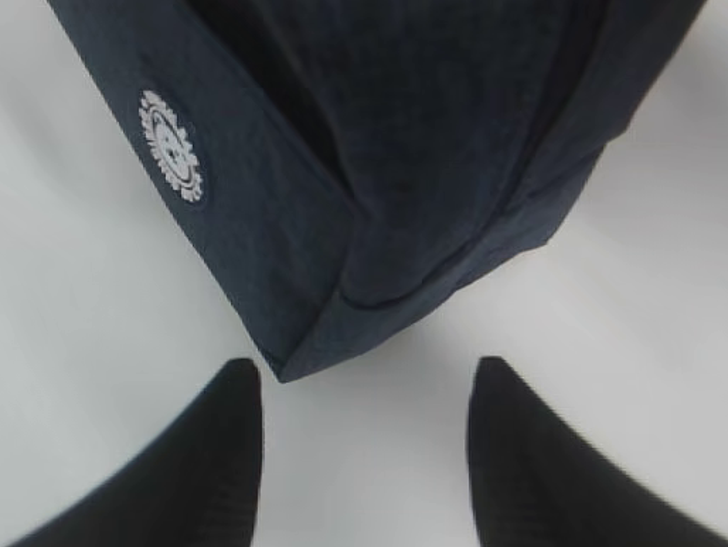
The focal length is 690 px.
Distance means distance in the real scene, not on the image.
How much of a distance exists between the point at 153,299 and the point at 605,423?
0.563ft

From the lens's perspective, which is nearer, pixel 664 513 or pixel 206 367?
pixel 664 513

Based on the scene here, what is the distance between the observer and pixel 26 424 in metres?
0.24

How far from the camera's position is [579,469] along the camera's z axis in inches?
3.37

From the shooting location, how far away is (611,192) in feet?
0.94

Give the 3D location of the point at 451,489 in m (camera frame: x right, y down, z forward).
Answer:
(0.030, 0.075, 0.252)

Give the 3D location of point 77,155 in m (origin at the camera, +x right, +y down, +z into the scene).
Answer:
(-0.112, -0.046, 0.269)

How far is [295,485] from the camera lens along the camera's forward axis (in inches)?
9.74

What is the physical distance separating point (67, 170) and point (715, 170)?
0.858 ft

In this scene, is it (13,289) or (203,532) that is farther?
(13,289)

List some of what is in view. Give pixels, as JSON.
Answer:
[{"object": "small round white logo", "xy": [170, 148]}]

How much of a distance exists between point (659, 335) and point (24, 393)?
0.23m

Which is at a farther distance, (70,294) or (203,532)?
(70,294)

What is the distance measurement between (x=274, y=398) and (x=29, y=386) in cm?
8.5

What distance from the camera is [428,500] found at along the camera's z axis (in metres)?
0.25

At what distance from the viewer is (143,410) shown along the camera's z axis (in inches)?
9.79

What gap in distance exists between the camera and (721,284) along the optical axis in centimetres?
27.9

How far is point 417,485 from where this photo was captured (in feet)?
0.82
